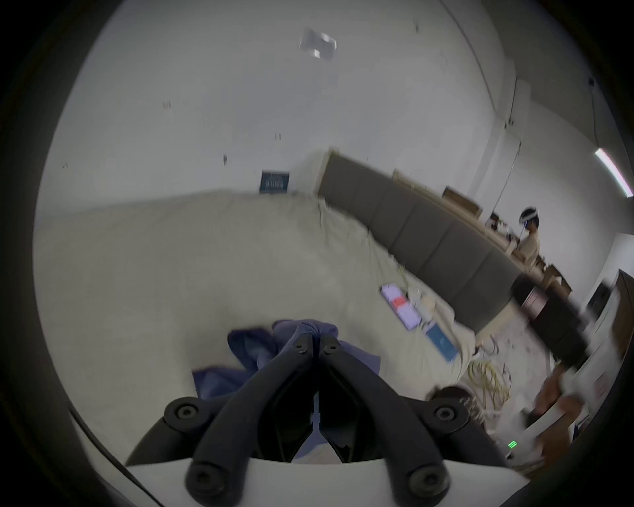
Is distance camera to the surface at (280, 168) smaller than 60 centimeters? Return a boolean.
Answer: False
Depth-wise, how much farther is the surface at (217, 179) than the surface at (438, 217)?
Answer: 29.5 centimeters.
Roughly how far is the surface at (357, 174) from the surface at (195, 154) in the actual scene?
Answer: 82.1 centimeters.
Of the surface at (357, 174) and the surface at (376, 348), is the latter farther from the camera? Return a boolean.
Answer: False
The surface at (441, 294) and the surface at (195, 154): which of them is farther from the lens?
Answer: The surface at (195, 154).
